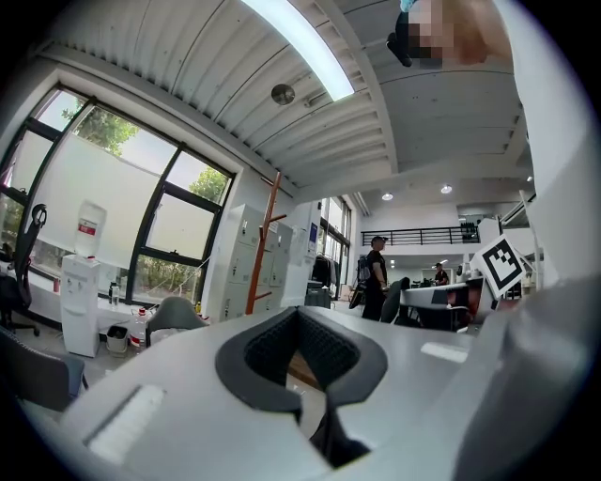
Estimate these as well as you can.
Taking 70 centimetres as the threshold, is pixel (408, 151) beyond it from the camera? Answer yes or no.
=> yes
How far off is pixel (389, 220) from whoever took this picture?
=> The camera is 609 centimetres from pixel (389, 220).
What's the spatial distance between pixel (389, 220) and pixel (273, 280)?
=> It's about 648 centimetres.
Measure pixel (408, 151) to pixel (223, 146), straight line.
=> Close to 261 centimetres.
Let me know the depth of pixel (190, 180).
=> I'd estimate 166 centimetres.
